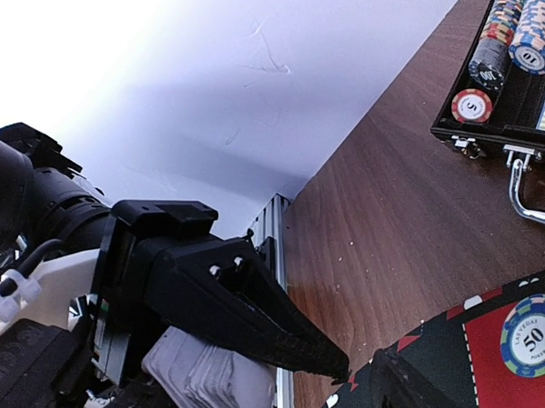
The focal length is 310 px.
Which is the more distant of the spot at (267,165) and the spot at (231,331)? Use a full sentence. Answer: As for the spot at (267,165) and the spot at (231,331), the farther away is the spot at (267,165).
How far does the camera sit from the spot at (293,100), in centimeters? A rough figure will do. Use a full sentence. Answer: Looking through the camera, the spot at (293,100) is about 52 cm away.
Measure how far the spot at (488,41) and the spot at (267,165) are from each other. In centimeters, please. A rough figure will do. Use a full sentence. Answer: The real-world distance between the spot at (488,41) and the spot at (267,165) is approximately 44 cm.
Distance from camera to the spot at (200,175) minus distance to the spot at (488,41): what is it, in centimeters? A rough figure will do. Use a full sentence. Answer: Measured from the camera, the spot at (200,175) sits behind the spot at (488,41) by 40 cm.
